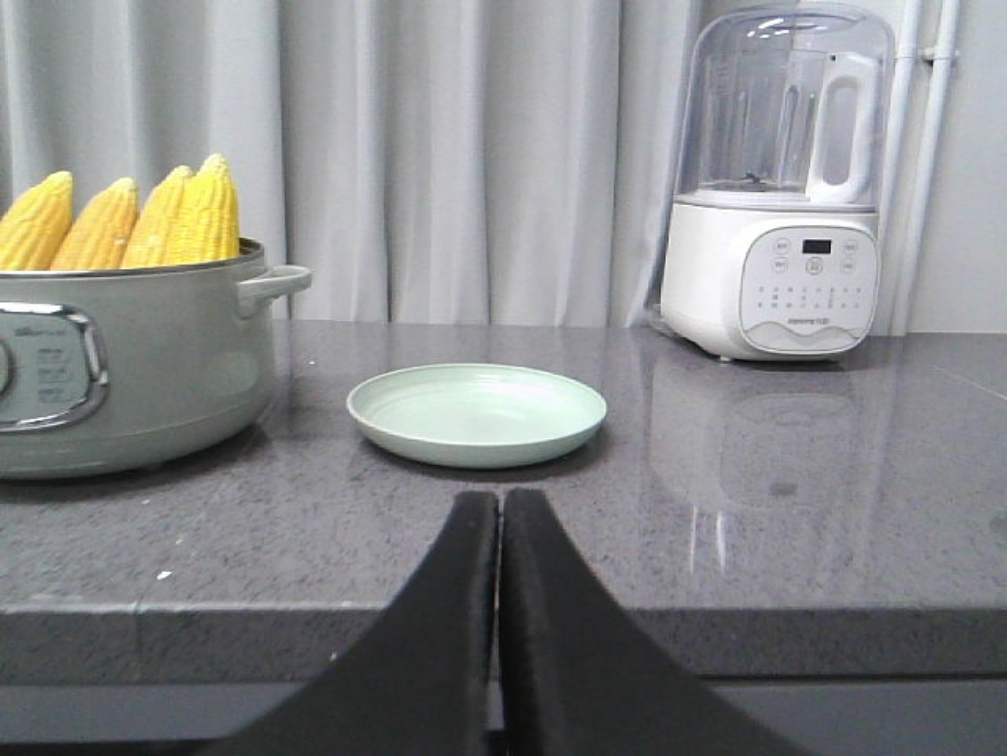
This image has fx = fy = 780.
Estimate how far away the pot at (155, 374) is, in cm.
49.0
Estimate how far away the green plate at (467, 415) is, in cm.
59.0
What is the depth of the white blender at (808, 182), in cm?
85.8
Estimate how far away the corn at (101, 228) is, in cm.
59.6
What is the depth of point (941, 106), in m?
0.974
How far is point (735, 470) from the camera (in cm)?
56.2
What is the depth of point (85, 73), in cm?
91.3
